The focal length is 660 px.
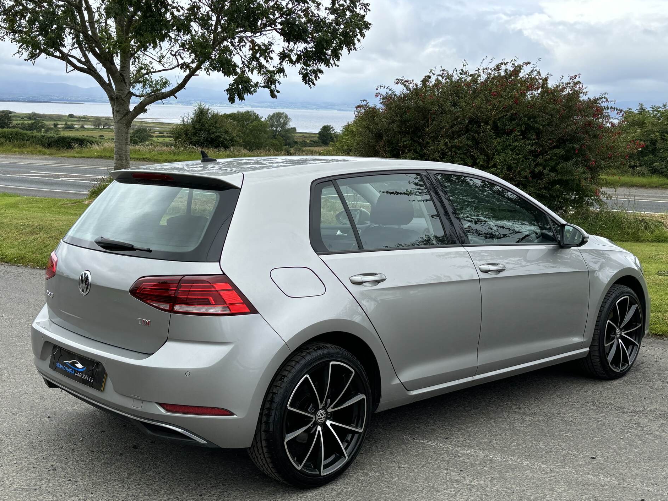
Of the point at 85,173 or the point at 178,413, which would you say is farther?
the point at 85,173

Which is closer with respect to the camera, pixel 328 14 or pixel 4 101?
pixel 328 14

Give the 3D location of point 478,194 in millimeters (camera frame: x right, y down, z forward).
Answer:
(972, -375, 4465)

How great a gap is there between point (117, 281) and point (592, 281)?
3.36 meters

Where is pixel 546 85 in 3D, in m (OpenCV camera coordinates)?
(4.28, -3.31, 13.36)

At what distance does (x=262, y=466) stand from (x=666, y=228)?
43.1 ft

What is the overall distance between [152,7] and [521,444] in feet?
37.6

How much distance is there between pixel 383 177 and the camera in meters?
4.04

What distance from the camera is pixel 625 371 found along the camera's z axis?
5.25m

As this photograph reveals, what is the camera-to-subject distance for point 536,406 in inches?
182

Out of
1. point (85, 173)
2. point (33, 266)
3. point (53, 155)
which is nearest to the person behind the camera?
point (33, 266)

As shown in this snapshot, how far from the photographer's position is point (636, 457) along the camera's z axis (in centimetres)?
378

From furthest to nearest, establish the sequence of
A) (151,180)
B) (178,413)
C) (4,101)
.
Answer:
(4,101), (151,180), (178,413)

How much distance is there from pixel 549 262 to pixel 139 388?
285 cm

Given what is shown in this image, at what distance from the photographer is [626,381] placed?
5161mm

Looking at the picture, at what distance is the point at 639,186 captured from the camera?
2661 cm

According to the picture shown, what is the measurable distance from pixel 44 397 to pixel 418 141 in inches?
407

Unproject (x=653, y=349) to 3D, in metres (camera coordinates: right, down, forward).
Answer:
(2.92, 0.90, 6.06)

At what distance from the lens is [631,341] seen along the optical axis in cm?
529

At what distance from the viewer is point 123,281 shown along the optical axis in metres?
3.25

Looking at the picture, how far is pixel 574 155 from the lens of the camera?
42.1 feet

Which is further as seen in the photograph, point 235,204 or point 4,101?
point 4,101

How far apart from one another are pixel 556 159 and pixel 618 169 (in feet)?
7.81
